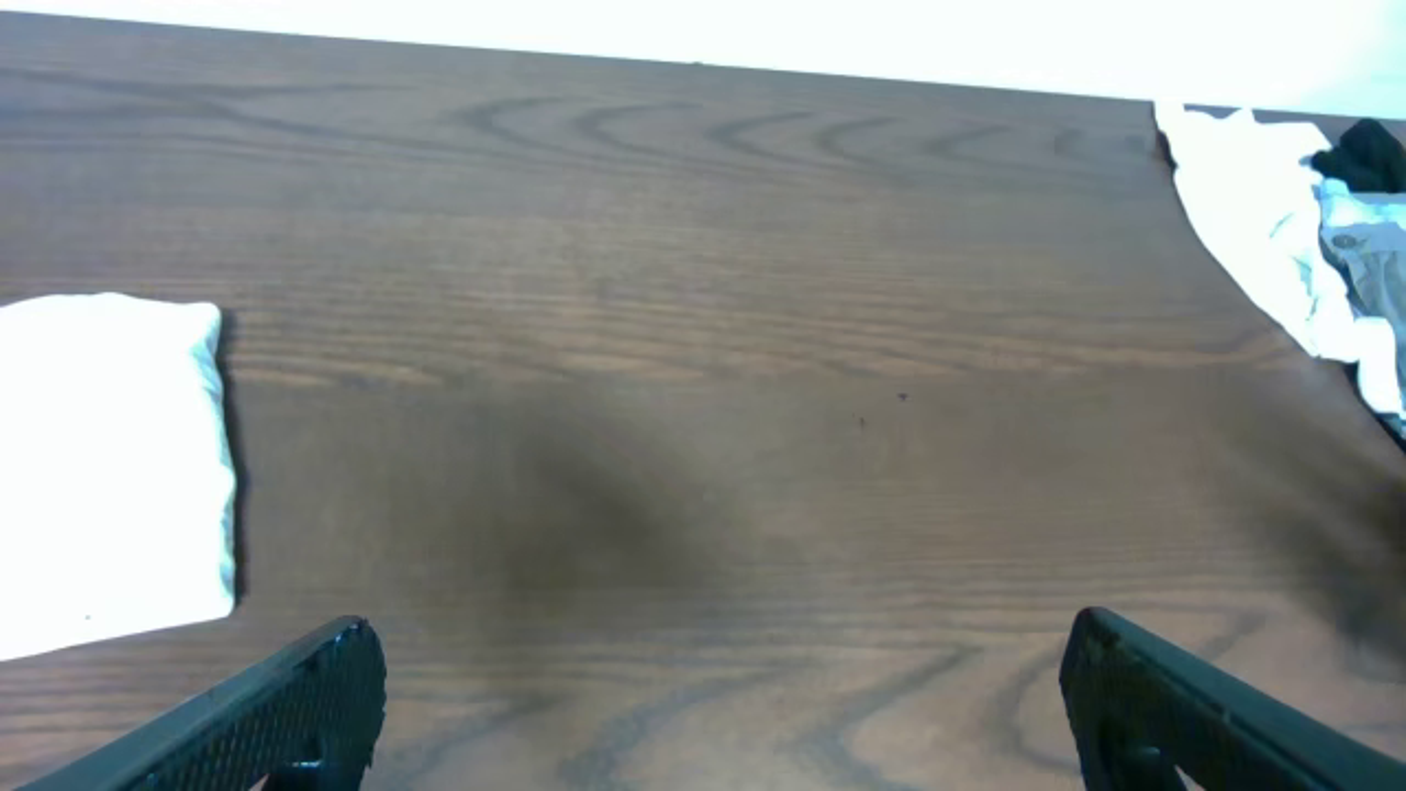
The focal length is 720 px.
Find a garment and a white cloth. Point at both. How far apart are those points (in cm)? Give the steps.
Garment: pixel (1365, 163), depth ~ 70.2 cm
White cloth: pixel (115, 449), depth ~ 33.5 cm
Difference in the image plane ~ 96.9 cm
Depth difference = 70.2 - 33.5 = 36.7 cm
Total distance = sqrt(difference in the image plane**2 + depth difference**2) = sqrt(96.9**2 + 36.7**2) = 103.6 cm
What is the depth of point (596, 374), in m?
0.441
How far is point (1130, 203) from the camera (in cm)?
64.0
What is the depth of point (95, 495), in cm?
32.6
